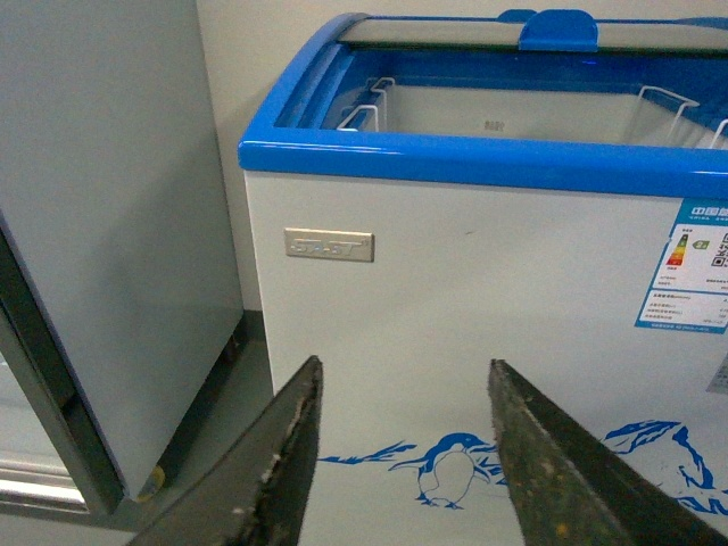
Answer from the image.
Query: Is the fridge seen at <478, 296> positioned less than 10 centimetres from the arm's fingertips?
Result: No.
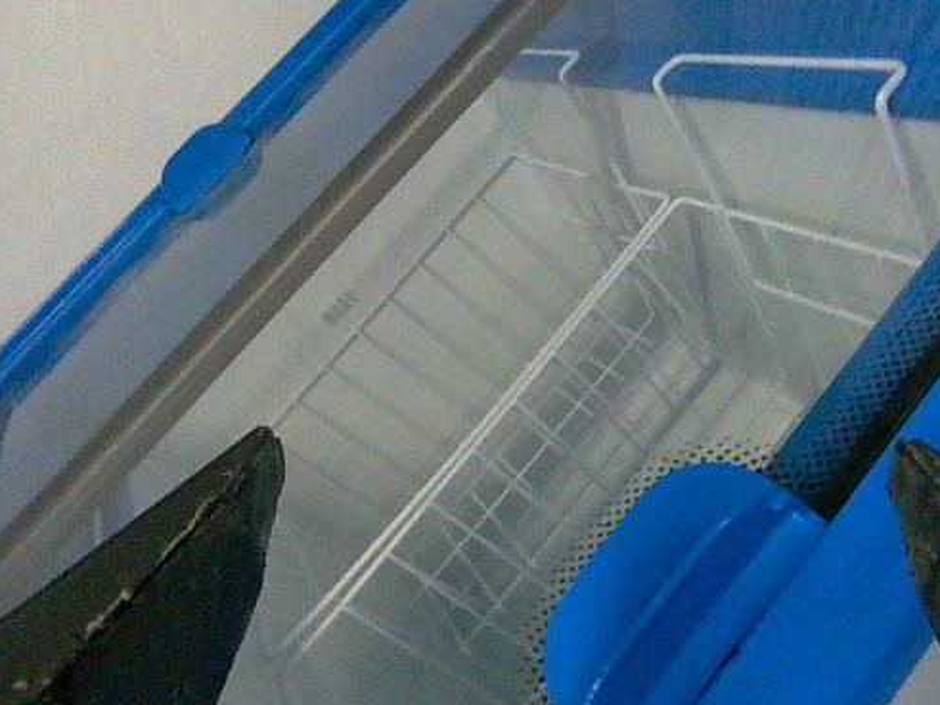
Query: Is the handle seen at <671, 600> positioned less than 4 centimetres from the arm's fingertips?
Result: No.
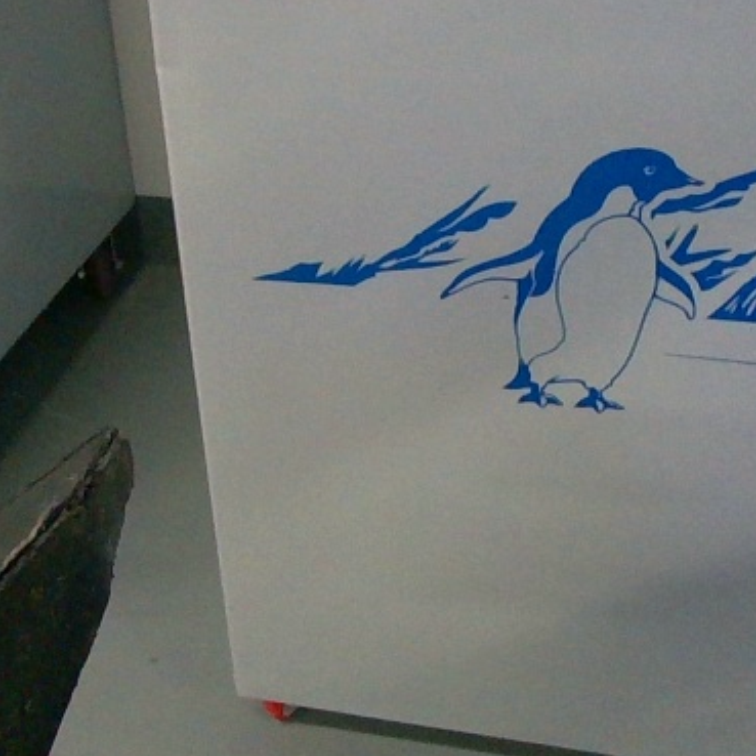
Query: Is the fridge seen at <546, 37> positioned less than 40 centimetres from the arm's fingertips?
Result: Yes.
